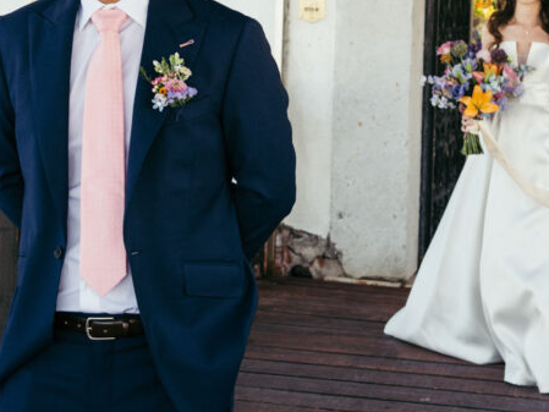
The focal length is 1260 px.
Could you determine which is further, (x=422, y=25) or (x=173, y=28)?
(x=422, y=25)

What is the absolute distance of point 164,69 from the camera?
2258 millimetres

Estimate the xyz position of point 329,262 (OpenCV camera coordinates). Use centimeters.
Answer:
(32, 32, 728)

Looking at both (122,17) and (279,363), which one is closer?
(122,17)

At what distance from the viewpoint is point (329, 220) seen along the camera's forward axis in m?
7.21

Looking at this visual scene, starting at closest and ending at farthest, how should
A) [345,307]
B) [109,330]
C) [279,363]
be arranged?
1. [109,330]
2. [279,363]
3. [345,307]

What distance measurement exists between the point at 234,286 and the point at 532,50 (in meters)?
3.72

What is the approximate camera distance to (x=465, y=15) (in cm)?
790

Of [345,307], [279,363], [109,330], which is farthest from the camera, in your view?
[345,307]

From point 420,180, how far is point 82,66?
194 inches

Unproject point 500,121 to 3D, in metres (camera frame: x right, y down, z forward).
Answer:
(1.03, -0.39, 5.77)

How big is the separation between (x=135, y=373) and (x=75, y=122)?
470 mm

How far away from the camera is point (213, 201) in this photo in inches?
93.1

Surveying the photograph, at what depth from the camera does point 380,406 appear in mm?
5066

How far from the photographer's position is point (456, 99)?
5727 millimetres

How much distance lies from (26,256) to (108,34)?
44 centimetres

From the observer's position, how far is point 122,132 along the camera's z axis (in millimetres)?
2300

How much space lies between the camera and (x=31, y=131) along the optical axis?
2351 millimetres

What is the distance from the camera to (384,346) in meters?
5.92

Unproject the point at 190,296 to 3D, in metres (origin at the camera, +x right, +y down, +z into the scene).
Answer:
(-0.15, 0.16, 2.31)

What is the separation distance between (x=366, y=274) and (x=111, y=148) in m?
5.00

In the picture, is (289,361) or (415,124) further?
(415,124)

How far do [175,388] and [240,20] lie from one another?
2.29 ft
